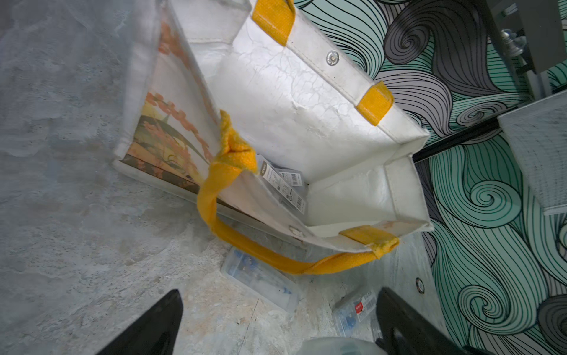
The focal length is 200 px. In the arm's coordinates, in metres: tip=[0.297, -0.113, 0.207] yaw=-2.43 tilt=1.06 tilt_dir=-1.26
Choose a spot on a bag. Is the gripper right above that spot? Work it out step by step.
Bag: at (260, 67)
Spot straight below the gripper: (186, 291)
Error right in the picture ≈ 0.001 m
Error up in the picture ≈ 0.201 m
Picture right, in the arm's axes = (cos(yaw), sin(yaw)) = (cos(-2.43), sin(-2.43)) = (-0.757, -0.653)
Picture up, in the arm's axes = (-sin(yaw), cos(yaw)) = (0.653, -0.757)
Move = error right × picture right + error up × picture up = 0.001 × (-0.757, -0.653) + 0.201 × (0.653, -0.757) = (0.130, -0.153) m
Target = tip + move = (0.297, -0.113) + (0.130, -0.153) = (0.427, -0.266) m
Distance to move = √(0.130² + (-0.153)²) = 0.201 m
Lined up (within 0.02 m)? 0.201 ≥ 0.02, so no
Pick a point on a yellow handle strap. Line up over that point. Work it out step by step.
Yellow handle strap: at (235, 159)
Spot straight below the gripper: (186, 291)
Error right in the picture ≈ -0.030 m, after correcting for the viewing angle (in raw pixels, the point is right of the landing spot)
Error up in the picture ≈ 0.059 m
Picture right, in the arm's axes = (cos(yaw), sin(yaw)) = (cos(-2.43), sin(-2.43)) = (-0.757, -0.653)
Picture up, in the arm's axes = (-sin(yaw), cos(yaw)) = (0.653, -0.757)
Move = error right × picture right + error up × picture up = -0.030 × (-0.757, -0.653) + 0.059 × (0.653, -0.757) = (0.061, -0.025) m
Target = tip + move = (0.297, -0.113) + (0.061, -0.025) = (0.358, -0.138) m
Distance to move = √(0.061² + (-0.025)²) = 0.066 m
Already lined up (within 0.02 m)? 0.066 ≥ 0.02, so no
